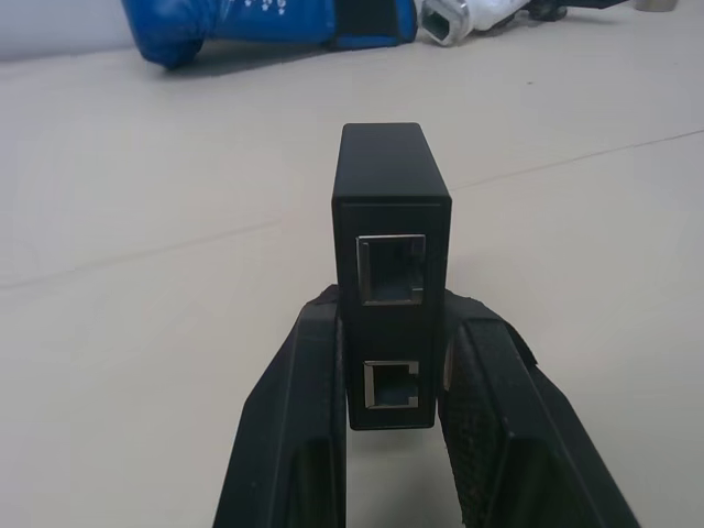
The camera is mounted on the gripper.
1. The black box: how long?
Around 7.4 centimeters.
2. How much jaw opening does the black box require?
Around 1.9 centimeters.
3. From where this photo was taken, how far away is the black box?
Around 7.4 centimeters.
